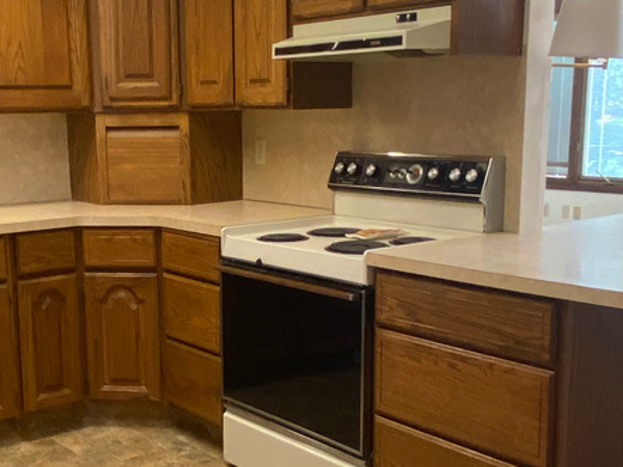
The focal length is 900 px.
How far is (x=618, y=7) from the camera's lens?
13.6 ft

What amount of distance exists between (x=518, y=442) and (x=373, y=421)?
0.54m

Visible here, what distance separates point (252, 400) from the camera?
3260mm

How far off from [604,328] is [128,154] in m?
2.34

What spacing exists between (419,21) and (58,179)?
2082 millimetres

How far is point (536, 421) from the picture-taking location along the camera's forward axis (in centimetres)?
232

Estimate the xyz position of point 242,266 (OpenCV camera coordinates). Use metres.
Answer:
(-0.25, 0.12, 3.22)

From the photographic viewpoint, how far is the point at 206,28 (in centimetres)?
383

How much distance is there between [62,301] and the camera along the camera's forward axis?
3660 mm

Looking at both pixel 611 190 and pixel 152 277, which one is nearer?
pixel 152 277

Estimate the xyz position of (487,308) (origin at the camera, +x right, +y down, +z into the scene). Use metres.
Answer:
(0.46, 0.20, 2.42)

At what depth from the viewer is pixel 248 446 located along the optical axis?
10.7 feet

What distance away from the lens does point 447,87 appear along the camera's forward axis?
11.2 ft

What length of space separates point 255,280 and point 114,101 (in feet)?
4.11

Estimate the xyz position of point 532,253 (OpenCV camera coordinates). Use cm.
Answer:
(61, 6, 261)

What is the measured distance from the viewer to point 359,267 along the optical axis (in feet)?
9.08

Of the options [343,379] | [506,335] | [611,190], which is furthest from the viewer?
[611,190]

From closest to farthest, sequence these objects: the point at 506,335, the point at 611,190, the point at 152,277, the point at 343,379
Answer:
the point at 506,335 → the point at 343,379 → the point at 152,277 → the point at 611,190

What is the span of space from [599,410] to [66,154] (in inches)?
112

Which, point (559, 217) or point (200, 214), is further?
point (559, 217)

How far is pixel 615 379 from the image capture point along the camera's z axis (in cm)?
240

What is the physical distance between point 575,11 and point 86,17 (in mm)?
2168
